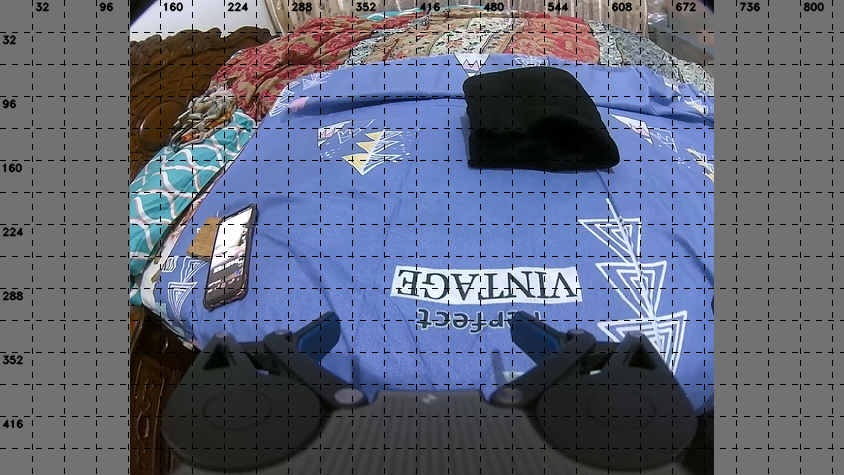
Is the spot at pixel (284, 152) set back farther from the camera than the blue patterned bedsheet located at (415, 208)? Yes
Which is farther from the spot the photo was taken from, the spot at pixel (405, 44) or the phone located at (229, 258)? spot at pixel (405, 44)
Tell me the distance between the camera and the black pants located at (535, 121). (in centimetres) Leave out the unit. 26.5
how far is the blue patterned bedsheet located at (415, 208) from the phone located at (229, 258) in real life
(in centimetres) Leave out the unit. 24.9
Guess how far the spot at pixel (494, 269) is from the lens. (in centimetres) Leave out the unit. 23.0
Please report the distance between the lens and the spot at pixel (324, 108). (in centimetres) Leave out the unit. 54.8
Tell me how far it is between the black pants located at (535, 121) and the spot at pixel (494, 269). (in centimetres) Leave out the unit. 17.8
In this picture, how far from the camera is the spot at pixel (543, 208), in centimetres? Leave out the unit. 26.5
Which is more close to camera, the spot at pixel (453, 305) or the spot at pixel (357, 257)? spot at pixel (453, 305)
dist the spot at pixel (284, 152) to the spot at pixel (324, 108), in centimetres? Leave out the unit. 17.6
